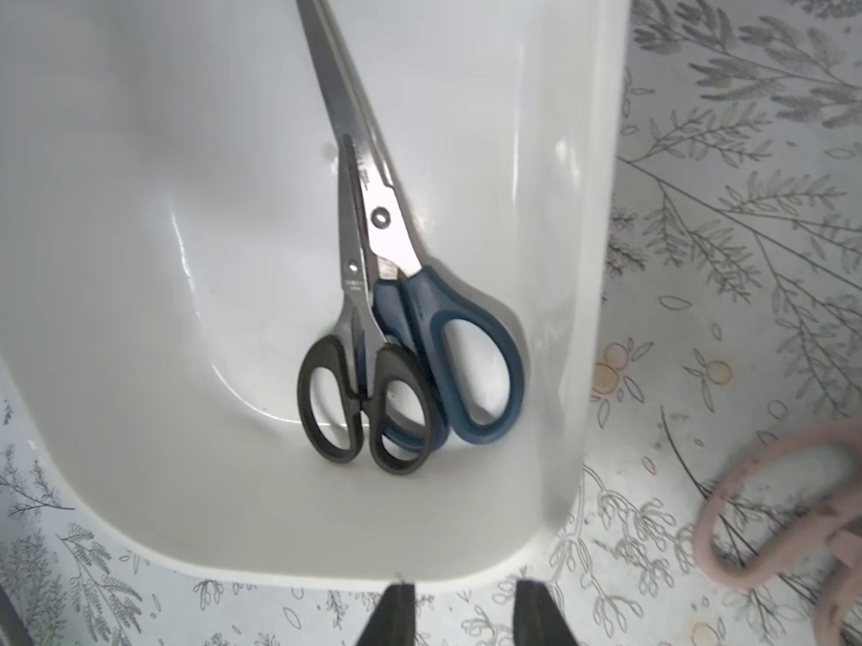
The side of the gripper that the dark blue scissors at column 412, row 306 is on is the left.
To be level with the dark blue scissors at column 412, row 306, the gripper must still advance 9.3 cm.
